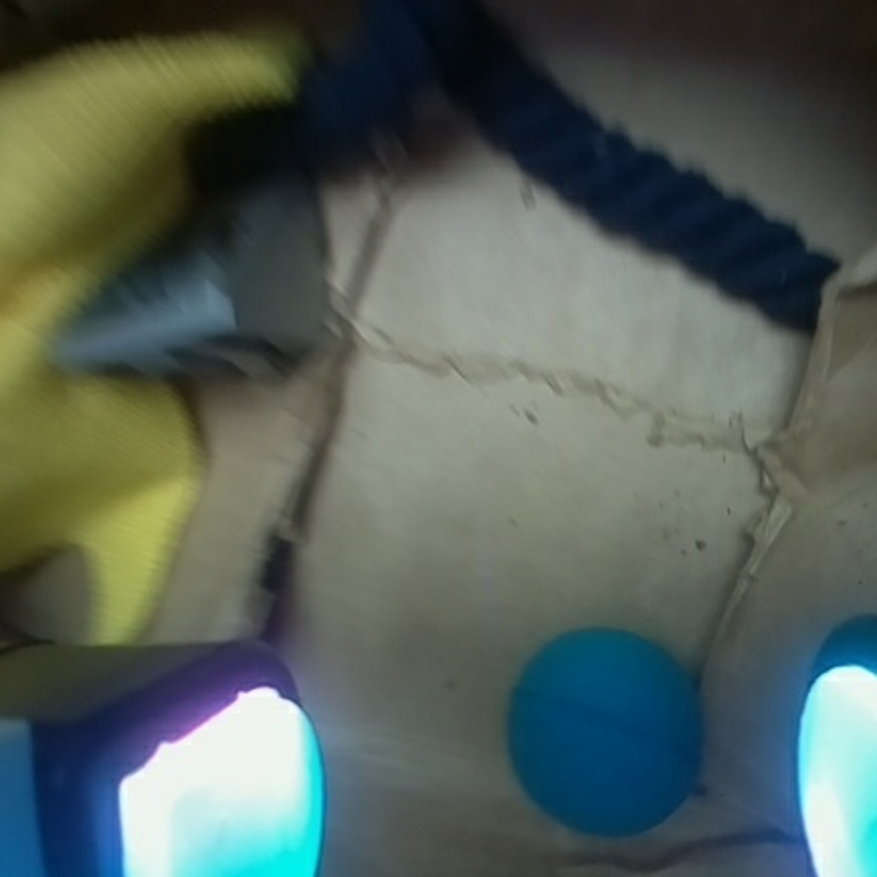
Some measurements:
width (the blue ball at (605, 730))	0.037 m
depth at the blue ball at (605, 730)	0.124 m
